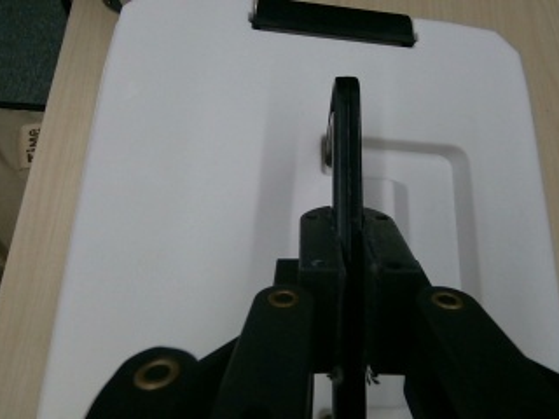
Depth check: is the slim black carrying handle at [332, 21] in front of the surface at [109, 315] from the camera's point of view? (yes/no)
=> No.
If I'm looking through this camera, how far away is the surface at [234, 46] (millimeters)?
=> 143 millimeters.
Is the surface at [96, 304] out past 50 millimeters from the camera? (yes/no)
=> Yes.
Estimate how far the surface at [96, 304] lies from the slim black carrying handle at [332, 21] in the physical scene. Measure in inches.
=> 5.0 inches.
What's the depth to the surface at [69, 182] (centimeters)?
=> 32.2 centimeters.
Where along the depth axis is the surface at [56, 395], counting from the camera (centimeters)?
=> 9.5 centimeters.
